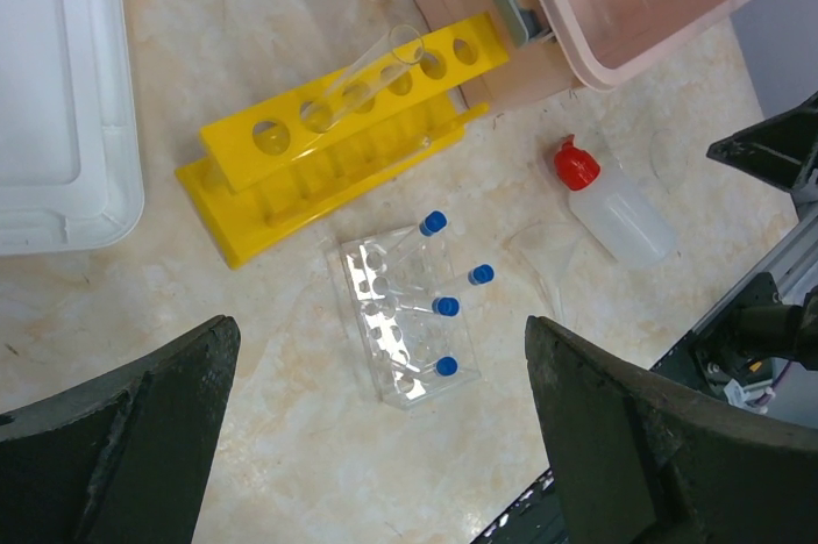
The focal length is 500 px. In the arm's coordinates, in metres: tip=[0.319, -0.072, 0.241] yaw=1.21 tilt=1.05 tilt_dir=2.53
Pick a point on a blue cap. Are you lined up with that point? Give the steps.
Blue cap: pixel (448, 363)
Where the gripper would land, going straight down: (251, 330)
Offset right in the image ~ 0.120 m
Offset up in the image ~ -0.022 m
Image right, in the arm's axes = (cos(yaw), sin(yaw)) = (cos(1.21), sin(1.21)) = (0.353, 0.936)
Image up, in the arm's axes = (-sin(yaw), cos(yaw)) = (-0.936, 0.353)
Move = offset right * image right + offset up * image up = 0.120 * (0.353, 0.936) + (-0.022) * (-0.936, 0.353) = (0.063, 0.105) m
New position = tip + move = (0.319, -0.072) + (0.063, 0.105) = (0.382, 0.033) m
Distance to move = sqrt(0.063**2 + 0.105**2) = 0.122 m
Lined up (within 0.02 m)? 0.122 >= 0.02, so no
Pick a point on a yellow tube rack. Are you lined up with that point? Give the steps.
Yellow tube rack: pixel (270, 145)
Where the gripper would land, going straight down: (251, 330)
Offset right in the image ~ -0.007 m (measured in the arm's xy plane; from this camera angle, the point appears right of the landing spot)
Offset up in the image ~ 0.104 m
Image right, in the arm's axes = (cos(yaw), sin(yaw)) = (cos(1.21), sin(1.21)) = (0.353, 0.936)
Image up, in the arm's axes = (-sin(yaw), cos(yaw)) = (-0.936, 0.353)
Move = offset right * image right + offset up * image up = -0.007 * (0.353, 0.936) + 0.104 * (-0.936, 0.353) = (-0.100, 0.030) m
New position = tip + move = (0.319, -0.072) + (-0.100, 0.030) = (0.219, -0.042) m
Distance to move = sqrt((-0.100)**2 + 0.030**2) = 0.104 m
Lined up (within 0.02 m)? 0.104 >= 0.02, so no
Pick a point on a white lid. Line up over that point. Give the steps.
White lid: pixel (6, 79)
Where the gripper would land, going straight down: (251, 330)
Offset right in the image ~ -0.154 m
Offset up in the image ~ 0.150 m
Image right, in the arm's axes = (cos(yaw), sin(yaw)) = (cos(1.21), sin(1.21)) = (0.353, 0.936)
Image up, in the arm's axes = (-sin(yaw), cos(yaw)) = (-0.936, 0.353)
Move = offset right * image right + offset up * image up = -0.154 * (0.353, 0.936) + 0.150 * (-0.936, 0.353) = (-0.195, -0.091) m
New position = tip + move = (0.319, -0.072) + (-0.195, -0.091) = (0.124, -0.163) m
Distance to move = sqrt((-0.195)**2 + (-0.091)**2) = 0.215 m
Lined up to begin with (within 0.02 m)? 0.215 >= 0.02, so no
